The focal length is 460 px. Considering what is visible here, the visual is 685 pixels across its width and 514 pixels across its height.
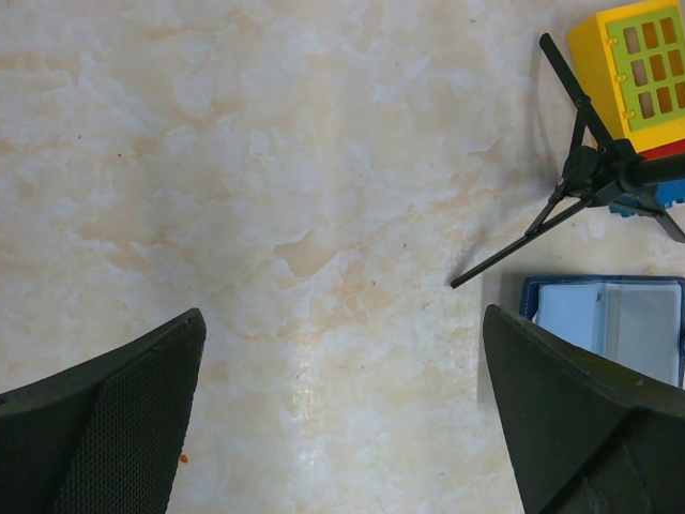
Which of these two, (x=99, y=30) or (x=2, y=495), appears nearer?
(x=2, y=495)

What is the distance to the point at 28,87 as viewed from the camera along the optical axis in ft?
0.932

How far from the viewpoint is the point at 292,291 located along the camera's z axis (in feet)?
1.021

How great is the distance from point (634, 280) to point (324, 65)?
274mm

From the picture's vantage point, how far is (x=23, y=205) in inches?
11.27

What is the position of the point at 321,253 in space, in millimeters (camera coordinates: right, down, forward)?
(-14, -2, 313)

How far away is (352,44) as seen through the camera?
0.310m

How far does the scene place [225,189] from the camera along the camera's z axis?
0.302 metres

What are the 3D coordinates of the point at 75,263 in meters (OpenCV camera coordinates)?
(-0.169, 0.004, 0.292)

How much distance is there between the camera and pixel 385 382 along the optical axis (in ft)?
1.058

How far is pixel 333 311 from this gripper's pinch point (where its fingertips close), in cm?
16.7

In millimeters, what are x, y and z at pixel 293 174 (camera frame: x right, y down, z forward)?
(-32, -55, 308)

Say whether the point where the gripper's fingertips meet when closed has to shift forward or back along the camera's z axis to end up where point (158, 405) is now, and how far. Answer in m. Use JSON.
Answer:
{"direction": "back", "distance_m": 0.039}

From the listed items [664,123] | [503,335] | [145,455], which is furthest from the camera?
[664,123]

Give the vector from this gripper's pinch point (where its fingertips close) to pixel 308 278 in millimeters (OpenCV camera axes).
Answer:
(-24, -5, 163)

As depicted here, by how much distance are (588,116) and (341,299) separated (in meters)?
0.199

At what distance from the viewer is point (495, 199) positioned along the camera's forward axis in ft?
1.077

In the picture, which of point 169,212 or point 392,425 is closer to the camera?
point 169,212

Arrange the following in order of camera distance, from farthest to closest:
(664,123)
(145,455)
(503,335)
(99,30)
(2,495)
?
(664,123) > (99,30) > (503,335) > (145,455) > (2,495)

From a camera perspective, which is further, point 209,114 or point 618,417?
point 209,114

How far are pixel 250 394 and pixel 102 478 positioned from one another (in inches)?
9.10

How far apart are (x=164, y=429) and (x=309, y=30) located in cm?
27.3

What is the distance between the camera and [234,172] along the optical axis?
303 millimetres

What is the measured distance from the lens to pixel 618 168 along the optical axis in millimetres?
260

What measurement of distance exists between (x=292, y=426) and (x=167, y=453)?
0.210m

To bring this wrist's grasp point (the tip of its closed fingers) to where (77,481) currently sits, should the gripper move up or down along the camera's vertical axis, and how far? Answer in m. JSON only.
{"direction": "down", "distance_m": 0.019}

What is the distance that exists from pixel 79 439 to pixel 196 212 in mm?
236
